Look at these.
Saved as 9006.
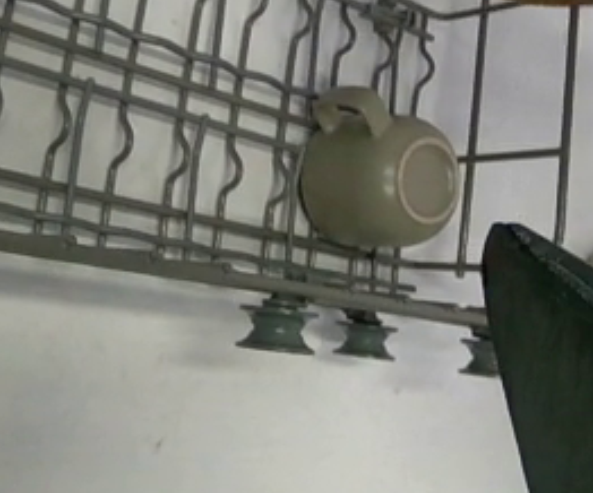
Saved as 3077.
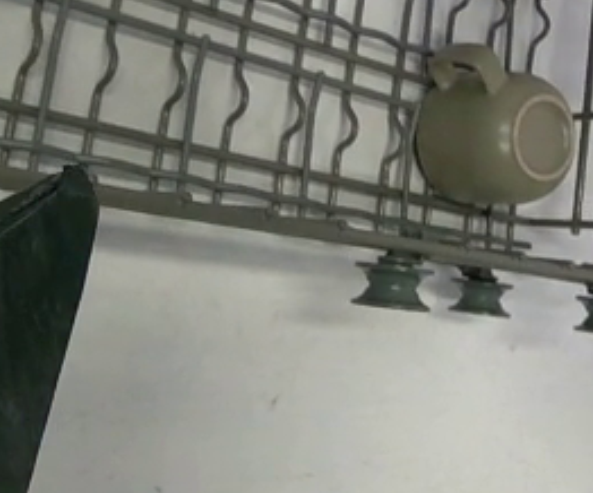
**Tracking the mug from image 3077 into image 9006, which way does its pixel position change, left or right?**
left

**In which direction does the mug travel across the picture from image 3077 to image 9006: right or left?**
left

